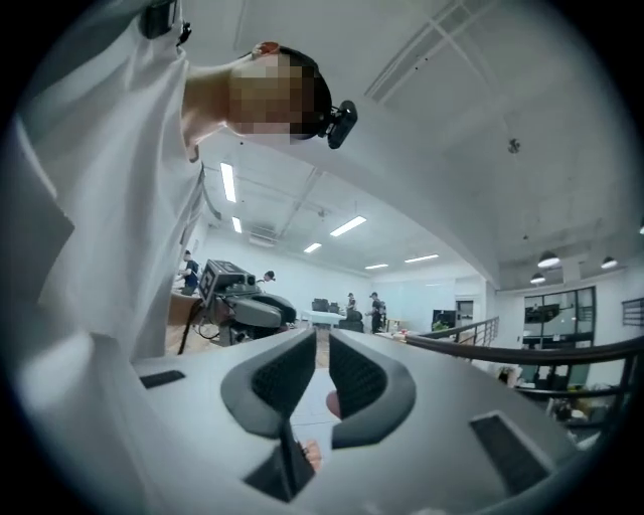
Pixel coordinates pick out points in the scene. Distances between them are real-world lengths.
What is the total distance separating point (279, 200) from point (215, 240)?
133.54 inches

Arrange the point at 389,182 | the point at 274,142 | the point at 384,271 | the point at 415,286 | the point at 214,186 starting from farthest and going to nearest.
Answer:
the point at 384,271 > the point at 415,286 > the point at 214,186 > the point at 389,182 > the point at 274,142

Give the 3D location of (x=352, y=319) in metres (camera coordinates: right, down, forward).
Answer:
(0.462, 0.958, 2.246)

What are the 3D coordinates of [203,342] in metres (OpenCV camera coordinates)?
(-2.037, 1.456, 2.023)

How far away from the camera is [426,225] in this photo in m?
1.604

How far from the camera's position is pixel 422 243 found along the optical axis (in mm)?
5203

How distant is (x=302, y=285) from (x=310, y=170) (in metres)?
4.279

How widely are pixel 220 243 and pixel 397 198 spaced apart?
6082 millimetres

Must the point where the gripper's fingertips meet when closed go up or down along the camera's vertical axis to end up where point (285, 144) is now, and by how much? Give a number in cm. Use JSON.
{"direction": "up", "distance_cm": 86.2}

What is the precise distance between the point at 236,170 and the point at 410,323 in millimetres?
6978

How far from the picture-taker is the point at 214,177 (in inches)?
116.28

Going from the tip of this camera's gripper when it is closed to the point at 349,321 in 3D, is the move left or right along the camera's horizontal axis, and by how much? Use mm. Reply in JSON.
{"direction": "right", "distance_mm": 419}

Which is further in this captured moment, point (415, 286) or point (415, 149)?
point (415, 286)

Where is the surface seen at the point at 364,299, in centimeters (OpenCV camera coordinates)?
(185.1, 184.4, 649.1)

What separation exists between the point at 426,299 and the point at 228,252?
7.510 metres

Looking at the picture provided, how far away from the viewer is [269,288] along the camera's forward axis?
5483 millimetres

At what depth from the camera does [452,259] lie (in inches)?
182.37

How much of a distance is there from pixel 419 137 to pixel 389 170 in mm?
1291

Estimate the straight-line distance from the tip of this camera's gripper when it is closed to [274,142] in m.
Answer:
1.241

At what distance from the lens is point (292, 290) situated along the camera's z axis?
5741mm

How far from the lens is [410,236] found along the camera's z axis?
4.849 metres

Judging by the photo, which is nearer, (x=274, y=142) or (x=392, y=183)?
(x=274, y=142)

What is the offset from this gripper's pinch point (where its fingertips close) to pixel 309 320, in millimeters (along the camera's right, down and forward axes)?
(-327, 1515, 3532)

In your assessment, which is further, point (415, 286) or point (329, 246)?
point (329, 246)

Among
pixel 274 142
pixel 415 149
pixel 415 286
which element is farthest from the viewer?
pixel 415 286

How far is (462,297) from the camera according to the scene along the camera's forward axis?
3969mm

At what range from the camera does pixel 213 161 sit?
2.450 meters
